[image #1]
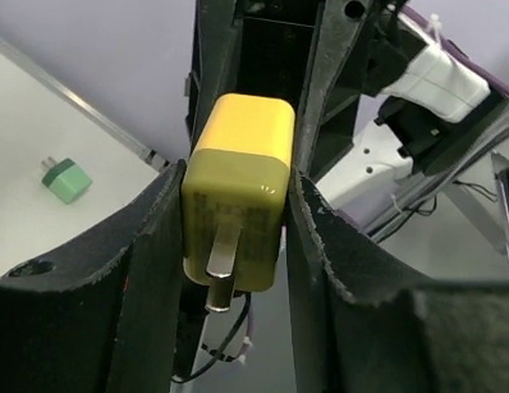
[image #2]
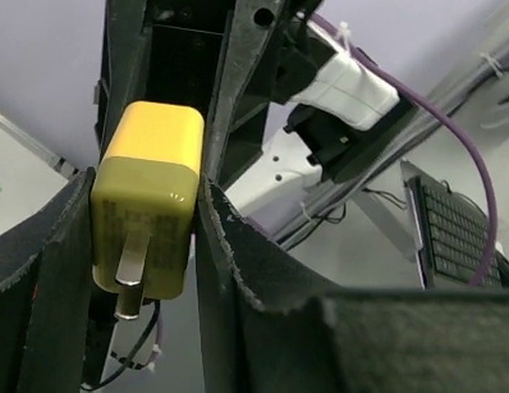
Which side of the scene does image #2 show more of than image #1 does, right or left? right
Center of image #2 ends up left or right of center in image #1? right
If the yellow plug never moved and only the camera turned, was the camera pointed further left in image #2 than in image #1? no
